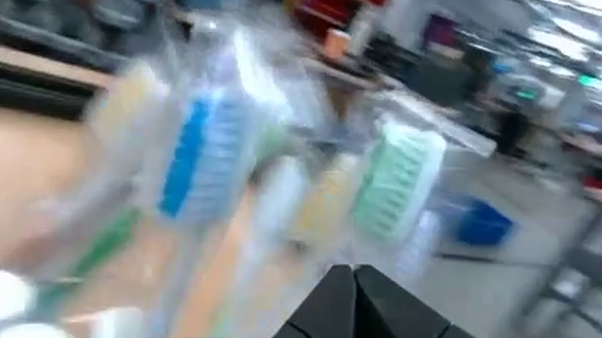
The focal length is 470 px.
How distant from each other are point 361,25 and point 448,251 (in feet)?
5.052

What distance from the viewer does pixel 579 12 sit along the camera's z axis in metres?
4.669

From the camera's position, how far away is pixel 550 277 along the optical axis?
2.336 metres

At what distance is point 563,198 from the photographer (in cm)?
525.6

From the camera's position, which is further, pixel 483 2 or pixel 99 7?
pixel 483 2

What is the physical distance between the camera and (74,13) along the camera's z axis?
1.905 m

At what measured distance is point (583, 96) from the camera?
189.57 inches

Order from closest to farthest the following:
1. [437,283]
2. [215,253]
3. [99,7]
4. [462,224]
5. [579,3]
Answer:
[215,253] → [99,7] → [437,283] → [462,224] → [579,3]

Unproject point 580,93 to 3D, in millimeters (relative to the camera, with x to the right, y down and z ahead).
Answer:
(2883, -772, 4816)

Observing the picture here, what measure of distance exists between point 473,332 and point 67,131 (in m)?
2.136

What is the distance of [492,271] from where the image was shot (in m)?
2.951

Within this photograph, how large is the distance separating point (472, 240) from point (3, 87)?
127.80 inches

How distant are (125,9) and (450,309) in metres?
2.015

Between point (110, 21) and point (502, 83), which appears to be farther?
point (502, 83)

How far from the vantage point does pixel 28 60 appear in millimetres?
567

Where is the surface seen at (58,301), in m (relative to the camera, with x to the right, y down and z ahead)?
(-0.140, 0.076, 0.264)

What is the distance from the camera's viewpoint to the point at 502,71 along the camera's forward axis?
497.4cm

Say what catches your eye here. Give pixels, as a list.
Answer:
- green-headed wrapped toothbrush [398,177]
